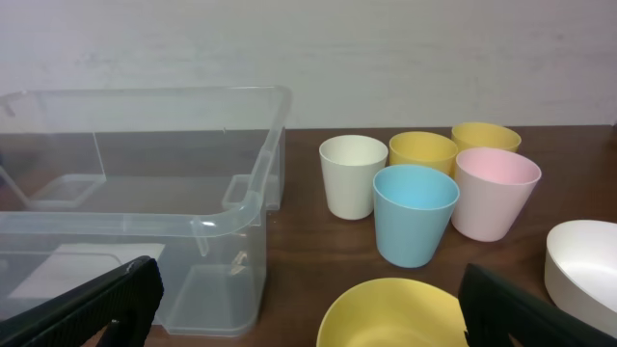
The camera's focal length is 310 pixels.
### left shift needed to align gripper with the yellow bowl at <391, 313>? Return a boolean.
false

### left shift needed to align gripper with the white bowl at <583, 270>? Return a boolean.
false

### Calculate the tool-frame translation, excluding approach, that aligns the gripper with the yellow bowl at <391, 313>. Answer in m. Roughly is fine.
right by 0.07 metres, down by 0.14 metres

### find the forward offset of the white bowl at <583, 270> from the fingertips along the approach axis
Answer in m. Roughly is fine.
0.16 metres

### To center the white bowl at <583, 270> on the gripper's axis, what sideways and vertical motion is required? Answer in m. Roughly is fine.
right by 0.26 metres, down by 0.14 metres

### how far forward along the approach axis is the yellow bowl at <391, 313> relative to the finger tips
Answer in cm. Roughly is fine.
11 centimetres

